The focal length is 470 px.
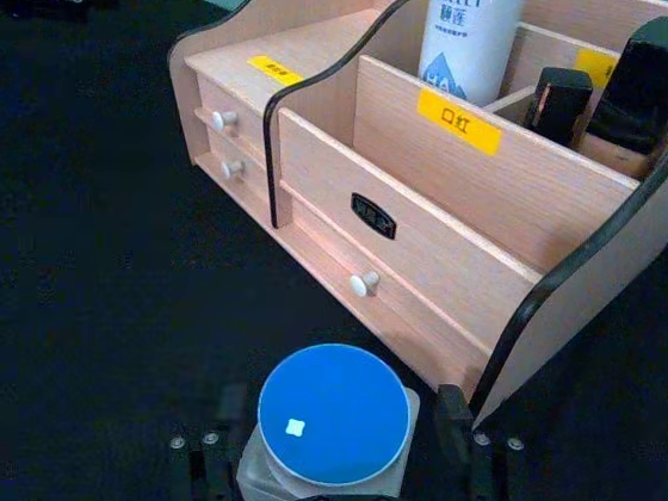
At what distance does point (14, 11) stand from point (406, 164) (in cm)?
28.8

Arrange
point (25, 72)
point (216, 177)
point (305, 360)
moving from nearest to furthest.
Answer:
point (305, 360)
point (216, 177)
point (25, 72)

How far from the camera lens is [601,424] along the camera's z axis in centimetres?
22.1

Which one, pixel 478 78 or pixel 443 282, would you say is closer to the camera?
pixel 443 282

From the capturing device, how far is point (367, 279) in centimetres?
24.8

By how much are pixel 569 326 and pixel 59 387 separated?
0.821ft

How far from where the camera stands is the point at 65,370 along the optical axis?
0.771 ft

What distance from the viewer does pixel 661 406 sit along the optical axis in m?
0.23

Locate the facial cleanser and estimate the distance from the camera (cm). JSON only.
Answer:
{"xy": [472, 18], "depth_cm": 21.4}

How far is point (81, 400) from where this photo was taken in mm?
224

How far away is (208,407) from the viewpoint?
0.22 m

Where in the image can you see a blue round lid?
(334,415)

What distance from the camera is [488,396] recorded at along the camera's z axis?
0.19 m

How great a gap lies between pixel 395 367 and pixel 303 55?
0.21m

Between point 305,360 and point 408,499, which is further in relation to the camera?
point 408,499

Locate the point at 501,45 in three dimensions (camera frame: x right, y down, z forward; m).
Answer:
(0.080, -0.098, 0.227)

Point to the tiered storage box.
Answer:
(455, 215)

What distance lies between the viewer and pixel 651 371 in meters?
0.24

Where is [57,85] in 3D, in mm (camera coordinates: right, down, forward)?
(-277, -166, 459)

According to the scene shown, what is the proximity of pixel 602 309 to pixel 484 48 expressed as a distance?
0.520ft
